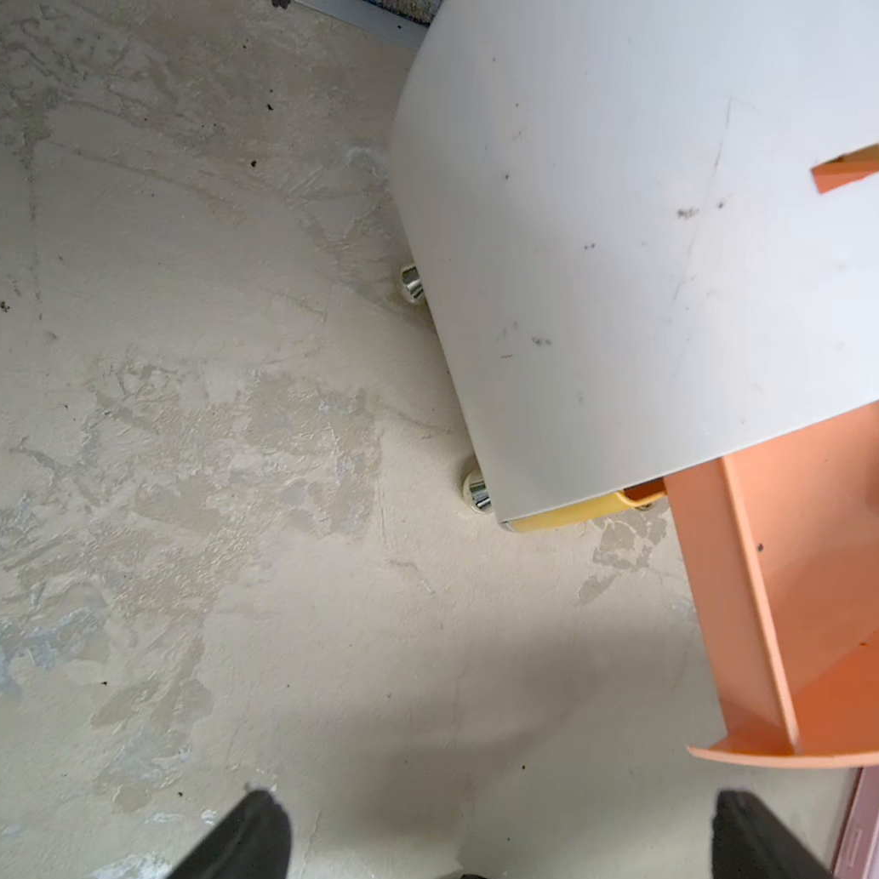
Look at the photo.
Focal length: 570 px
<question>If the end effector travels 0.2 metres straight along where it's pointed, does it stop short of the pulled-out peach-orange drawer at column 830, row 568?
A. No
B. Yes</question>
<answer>A. No</answer>
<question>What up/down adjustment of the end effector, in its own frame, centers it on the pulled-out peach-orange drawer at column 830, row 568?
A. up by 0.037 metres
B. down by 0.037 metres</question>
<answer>B. down by 0.037 metres</answer>
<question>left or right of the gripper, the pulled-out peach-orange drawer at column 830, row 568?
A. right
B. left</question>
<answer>A. right</answer>
